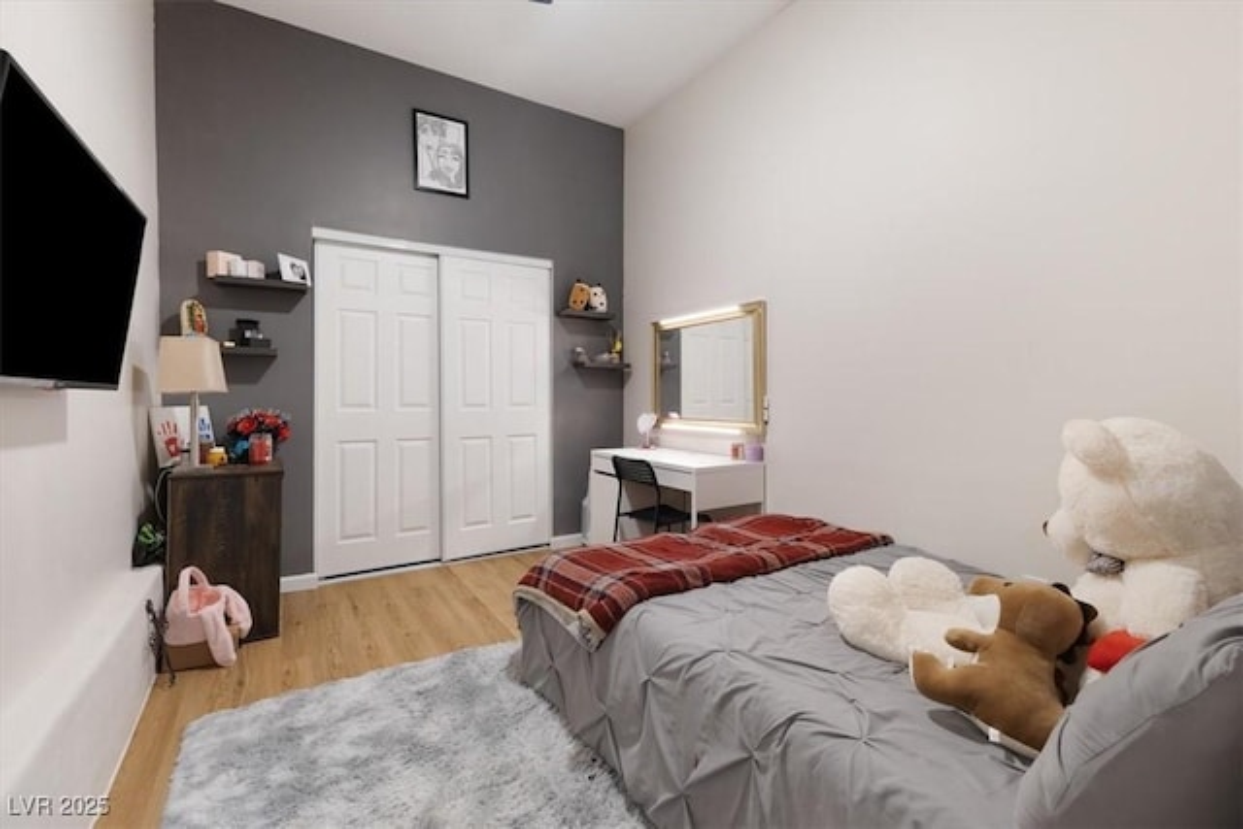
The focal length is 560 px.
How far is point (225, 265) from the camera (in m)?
2.818
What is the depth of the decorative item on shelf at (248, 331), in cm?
292.8
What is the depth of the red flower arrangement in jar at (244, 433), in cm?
274.1
